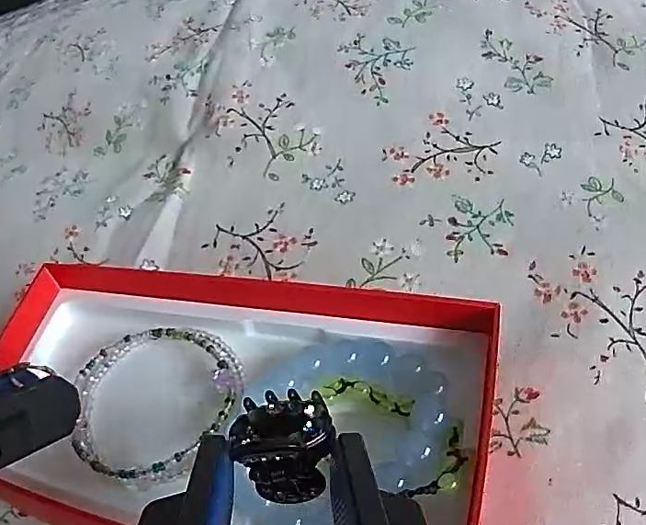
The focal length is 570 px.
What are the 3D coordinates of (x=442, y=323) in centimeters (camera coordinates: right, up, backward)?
(3.9, -1.9, -18.0)

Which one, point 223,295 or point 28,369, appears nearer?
point 28,369

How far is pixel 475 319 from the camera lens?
0.174 metres

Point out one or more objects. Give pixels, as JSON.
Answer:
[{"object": "blue bracelet", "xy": [402, 388]}]

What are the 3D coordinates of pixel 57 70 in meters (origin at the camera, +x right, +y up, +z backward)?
(-0.213, 0.162, -0.409)

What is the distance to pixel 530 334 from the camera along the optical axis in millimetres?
217

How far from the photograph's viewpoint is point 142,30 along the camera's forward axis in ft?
1.323

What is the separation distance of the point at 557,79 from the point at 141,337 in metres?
0.258

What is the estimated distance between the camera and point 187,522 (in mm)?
85

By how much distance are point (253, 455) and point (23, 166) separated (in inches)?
13.83

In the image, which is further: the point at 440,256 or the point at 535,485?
the point at 440,256

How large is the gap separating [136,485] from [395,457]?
0.082 meters

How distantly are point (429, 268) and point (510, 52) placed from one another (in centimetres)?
15.6

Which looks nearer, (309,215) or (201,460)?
(201,460)

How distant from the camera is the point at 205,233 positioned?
284 mm

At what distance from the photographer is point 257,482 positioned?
118 mm

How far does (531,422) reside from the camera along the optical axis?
195mm

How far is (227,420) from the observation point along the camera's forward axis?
0.175 m
